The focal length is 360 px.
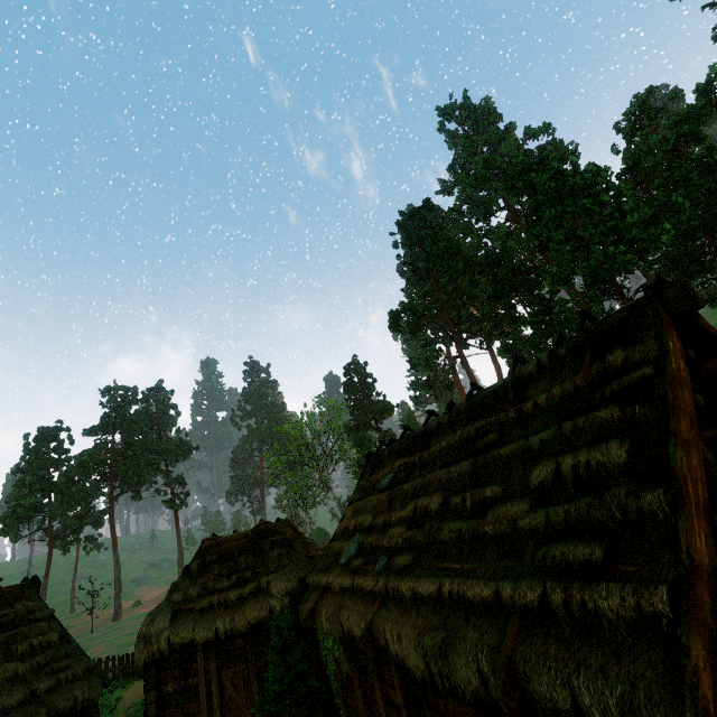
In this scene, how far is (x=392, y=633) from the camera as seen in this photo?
6902 mm

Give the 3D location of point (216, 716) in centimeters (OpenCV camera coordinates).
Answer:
(-481, 1216, 1218)

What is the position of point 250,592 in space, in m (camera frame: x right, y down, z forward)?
(-4.05, 8.75, 13.42)

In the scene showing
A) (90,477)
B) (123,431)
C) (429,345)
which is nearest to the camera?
(429,345)

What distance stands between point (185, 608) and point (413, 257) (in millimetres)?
38969

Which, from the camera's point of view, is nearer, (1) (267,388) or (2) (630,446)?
(2) (630,446)

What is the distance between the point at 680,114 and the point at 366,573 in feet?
145

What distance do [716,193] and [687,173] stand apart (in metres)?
2.60

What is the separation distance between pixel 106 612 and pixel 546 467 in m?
77.9

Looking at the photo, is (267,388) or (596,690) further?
(267,388)

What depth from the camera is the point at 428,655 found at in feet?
19.3

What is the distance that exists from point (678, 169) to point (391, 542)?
37.1 meters

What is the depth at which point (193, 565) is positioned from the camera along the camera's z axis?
585 inches

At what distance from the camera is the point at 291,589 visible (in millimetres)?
13008

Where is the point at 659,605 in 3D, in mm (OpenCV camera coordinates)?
(2855, 2344, 3402)

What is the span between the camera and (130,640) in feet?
114

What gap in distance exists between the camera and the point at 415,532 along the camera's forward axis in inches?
325

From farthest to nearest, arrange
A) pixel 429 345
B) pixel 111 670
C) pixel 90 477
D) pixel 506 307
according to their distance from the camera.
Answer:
pixel 90 477 > pixel 429 345 > pixel 506 307 > pixel 111 670

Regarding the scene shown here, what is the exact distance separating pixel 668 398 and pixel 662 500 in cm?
166

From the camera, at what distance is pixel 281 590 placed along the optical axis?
1298 centimetres

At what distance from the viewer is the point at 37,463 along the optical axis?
2116 inches

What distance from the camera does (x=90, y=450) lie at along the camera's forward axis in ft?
180
